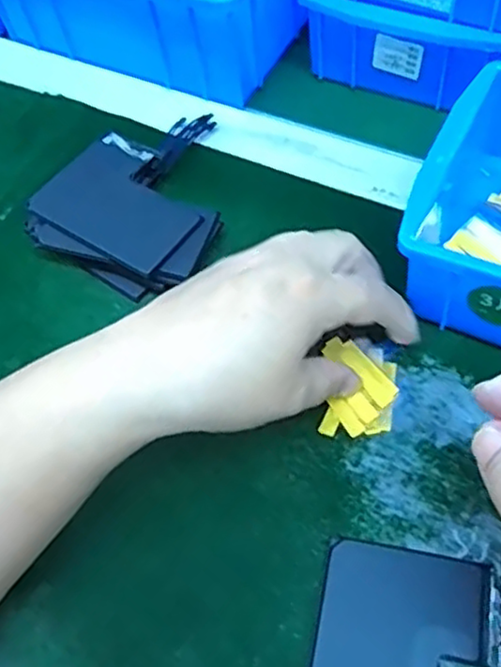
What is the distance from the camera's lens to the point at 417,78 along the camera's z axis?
0.406 metres

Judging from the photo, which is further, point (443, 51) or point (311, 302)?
point (443, 51)

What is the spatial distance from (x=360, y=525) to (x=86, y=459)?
0.119 m

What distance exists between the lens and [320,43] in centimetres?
41.6

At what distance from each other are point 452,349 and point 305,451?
8.9 centimetres

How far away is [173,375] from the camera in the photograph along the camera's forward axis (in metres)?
0.238

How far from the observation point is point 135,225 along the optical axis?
37.3cm

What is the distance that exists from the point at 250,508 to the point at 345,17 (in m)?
0.287

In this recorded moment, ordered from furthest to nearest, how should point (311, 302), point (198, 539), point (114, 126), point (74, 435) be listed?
point (114, 126)
point (198, 539)
point (311, 302)
point (74, 435)

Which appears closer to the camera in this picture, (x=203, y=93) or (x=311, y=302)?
(x=311, y=302)

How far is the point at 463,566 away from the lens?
273mm

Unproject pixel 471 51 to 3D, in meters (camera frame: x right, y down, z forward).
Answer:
(0.124, -0.159, 0.368)

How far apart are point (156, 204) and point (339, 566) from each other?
0.707 feet

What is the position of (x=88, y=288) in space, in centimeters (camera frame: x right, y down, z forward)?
(-8.5, -2.4, 36.0)

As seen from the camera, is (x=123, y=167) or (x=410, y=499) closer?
(x=410, y=499)

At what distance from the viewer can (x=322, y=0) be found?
39.3cm

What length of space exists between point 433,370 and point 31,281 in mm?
210

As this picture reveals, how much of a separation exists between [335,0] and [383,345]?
0.211 meters

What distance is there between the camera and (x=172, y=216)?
0.381 meters

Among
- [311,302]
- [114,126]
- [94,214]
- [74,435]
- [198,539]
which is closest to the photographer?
[74,435]

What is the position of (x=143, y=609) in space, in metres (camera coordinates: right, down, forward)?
(-0.042, 0.108, 0.277)

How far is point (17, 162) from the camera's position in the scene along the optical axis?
0.414m

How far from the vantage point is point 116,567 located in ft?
0.935
